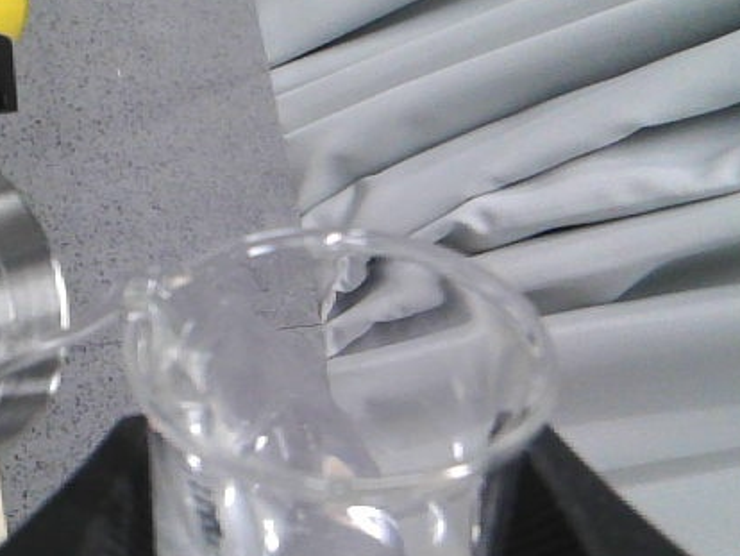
The curtain at x=619, y=101 — depth? (in m) Just the number.
=> 0.556
Please give distance of the curtain at x=619, y=101 from the surface at x=597, y=42. (in m) Just the number.
=> 0.044
Say the depth of the surface at x=347, y=210. (in m) Just the number.
=> 0.656
